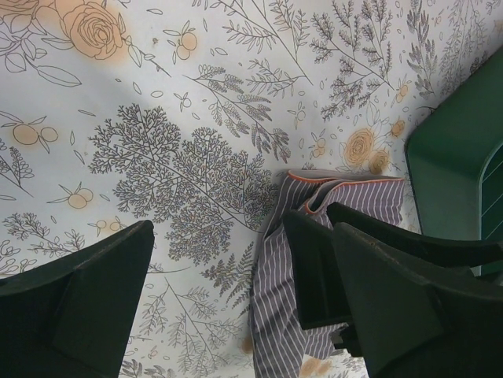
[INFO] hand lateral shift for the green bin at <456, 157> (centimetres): right: 19.8
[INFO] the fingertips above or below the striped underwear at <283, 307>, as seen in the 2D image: above
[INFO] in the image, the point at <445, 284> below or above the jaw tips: below
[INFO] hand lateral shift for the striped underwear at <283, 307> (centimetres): right: 4.0
